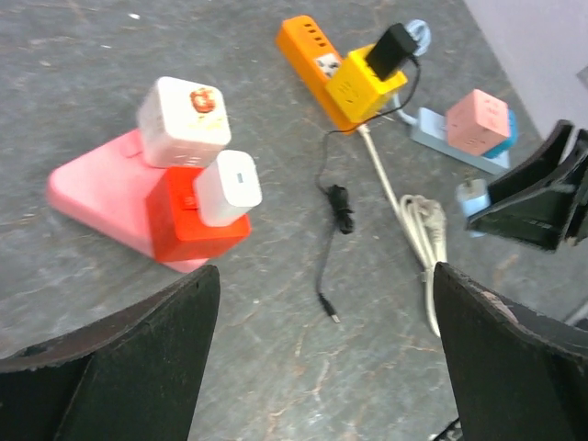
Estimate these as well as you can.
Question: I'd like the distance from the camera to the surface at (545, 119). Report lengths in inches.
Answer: About 28.2 in.

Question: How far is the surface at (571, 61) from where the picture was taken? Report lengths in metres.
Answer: About 0.661 m.

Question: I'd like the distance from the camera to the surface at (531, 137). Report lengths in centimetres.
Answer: About 69.2 cm.

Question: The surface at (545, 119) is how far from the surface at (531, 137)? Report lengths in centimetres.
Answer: About 6.4 cm.

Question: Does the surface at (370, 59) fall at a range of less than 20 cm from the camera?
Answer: No.

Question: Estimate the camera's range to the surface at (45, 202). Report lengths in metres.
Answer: About 0.353 m.

